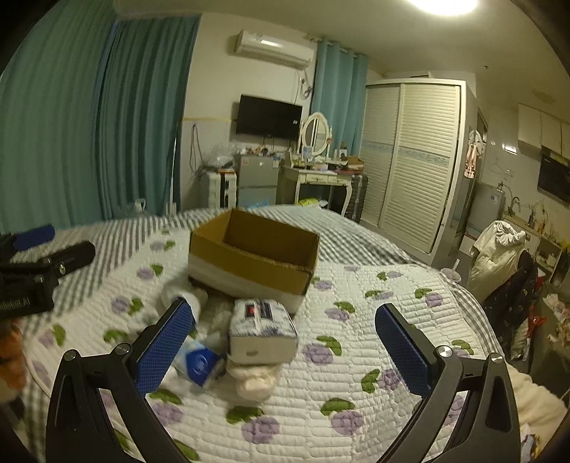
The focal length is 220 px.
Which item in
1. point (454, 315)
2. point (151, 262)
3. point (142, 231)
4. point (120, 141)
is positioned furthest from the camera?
point (120, 141)

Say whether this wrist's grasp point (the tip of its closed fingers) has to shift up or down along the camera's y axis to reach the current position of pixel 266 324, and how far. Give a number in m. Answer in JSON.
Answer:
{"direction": "down", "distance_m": 0.067}

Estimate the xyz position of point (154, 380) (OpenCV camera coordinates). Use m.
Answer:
(-0.051, 0.055, 0.061)

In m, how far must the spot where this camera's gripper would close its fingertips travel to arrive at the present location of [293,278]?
0.207

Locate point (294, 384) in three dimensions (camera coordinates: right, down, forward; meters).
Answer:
(0.012, 0.193, 0.247)

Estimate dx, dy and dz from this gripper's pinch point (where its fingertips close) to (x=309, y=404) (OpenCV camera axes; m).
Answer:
(0.030, 0.176, 0.095)

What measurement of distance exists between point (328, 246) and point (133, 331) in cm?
54.3

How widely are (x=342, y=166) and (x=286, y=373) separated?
2.427 meters

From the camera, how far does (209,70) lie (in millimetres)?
1611

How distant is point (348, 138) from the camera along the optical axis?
2584mm

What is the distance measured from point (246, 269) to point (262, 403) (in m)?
0.202

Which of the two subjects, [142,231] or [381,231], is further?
[381,231]

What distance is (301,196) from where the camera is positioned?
2.391 meters

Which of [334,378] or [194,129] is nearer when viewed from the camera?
[334,378]

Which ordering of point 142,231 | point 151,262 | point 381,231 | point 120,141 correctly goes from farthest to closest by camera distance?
point 381,231
point 120,141
point 142,231
point 151,262

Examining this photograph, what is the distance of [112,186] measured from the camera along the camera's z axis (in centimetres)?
163.2

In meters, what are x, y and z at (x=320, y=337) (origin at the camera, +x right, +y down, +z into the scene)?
(0.057, 0.158, 0.326)

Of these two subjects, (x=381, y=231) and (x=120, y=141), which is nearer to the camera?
(x=120, y=141)

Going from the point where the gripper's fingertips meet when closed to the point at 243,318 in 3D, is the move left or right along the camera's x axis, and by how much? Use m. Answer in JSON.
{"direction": "left", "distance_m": 0.054}

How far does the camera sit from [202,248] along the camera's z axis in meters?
0.343

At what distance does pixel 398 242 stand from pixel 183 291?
2508 mm

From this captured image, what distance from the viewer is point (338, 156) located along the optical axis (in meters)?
2.552

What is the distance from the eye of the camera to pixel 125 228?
0.516 meters

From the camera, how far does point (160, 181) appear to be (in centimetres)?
190.6

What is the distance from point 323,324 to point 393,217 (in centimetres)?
240.1

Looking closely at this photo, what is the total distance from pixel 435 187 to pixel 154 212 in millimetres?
2934

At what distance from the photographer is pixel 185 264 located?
45.3 cm
